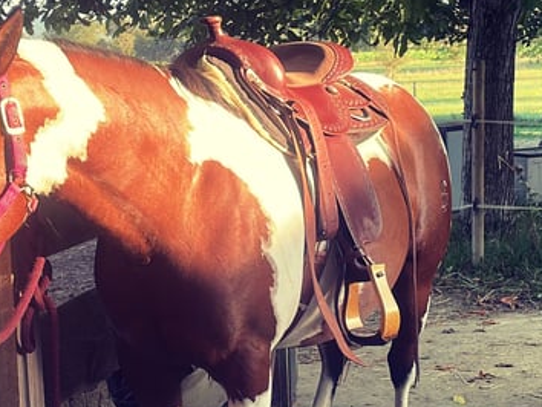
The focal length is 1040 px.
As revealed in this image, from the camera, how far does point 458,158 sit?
1277cm

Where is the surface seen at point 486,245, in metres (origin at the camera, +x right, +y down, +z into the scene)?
(2.02, 0.40, 10.00)

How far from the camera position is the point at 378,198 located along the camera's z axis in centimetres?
412

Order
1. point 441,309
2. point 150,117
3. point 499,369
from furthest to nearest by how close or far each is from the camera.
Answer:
point 441,309 > point 499,369 > point 150,117

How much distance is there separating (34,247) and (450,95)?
141 feet

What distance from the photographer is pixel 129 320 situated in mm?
3013

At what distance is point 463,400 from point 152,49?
3534 centimetres

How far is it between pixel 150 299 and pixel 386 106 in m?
1.79

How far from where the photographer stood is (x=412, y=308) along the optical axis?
14.8ft

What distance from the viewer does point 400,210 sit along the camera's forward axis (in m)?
4.27

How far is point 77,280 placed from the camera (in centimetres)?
482

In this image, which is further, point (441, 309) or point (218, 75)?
point (441, 309)

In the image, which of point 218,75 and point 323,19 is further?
point 323,19

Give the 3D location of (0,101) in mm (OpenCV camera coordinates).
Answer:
(-619, -234, 2357)

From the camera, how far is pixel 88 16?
6.61 m

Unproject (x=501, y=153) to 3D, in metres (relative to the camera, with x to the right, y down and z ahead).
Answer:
(2.19, -0.47, 10.20)

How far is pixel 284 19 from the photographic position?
8.45 meters

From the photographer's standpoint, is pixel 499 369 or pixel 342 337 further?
pixel 499 369

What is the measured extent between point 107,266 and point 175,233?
23 cm

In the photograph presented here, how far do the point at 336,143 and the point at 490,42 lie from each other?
7.08m

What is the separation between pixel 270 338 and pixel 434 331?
5.02 meters

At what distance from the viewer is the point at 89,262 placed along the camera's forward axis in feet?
18.4

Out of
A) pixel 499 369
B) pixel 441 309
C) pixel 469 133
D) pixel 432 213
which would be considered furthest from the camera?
pixel 469 133
